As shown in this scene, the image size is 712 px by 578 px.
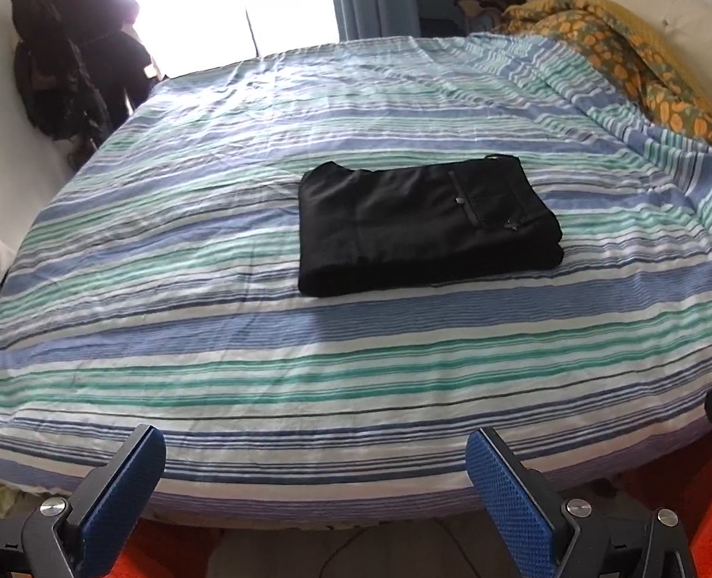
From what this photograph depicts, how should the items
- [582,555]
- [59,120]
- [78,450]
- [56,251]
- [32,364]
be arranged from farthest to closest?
[59,120]
[56,251]
[32,364]
[78,450]
[582,555]

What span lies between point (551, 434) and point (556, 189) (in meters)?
0.449

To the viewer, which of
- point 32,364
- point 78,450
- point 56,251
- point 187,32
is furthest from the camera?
point 187,32

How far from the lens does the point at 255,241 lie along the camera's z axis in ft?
1.696

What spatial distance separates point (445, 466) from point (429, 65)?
1.320 meters

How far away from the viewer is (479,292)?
1.361 feet

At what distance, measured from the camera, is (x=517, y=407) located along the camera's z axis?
1.022 ft

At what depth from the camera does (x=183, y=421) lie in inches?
12.87

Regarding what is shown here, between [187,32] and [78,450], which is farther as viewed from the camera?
[187,32]

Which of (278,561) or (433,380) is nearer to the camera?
(433,380)

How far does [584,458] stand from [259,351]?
0.353m

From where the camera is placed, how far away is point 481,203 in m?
0.475

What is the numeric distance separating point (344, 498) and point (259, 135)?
80.3 cm

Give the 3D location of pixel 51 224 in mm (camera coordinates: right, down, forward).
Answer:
(-708, -178, 637)

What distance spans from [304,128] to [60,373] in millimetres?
722

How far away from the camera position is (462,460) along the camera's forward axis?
0.285 metres

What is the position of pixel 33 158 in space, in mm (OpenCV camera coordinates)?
(-1973, -912, 1523)

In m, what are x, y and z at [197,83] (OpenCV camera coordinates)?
(-0.687, -0.968, 1.377)

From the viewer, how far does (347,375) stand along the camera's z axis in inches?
13.89

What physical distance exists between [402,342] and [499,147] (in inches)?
21.06

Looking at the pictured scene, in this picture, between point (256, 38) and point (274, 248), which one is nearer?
point (274, 248)

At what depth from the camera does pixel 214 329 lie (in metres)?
0.411

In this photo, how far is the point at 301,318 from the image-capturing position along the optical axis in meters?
0.412
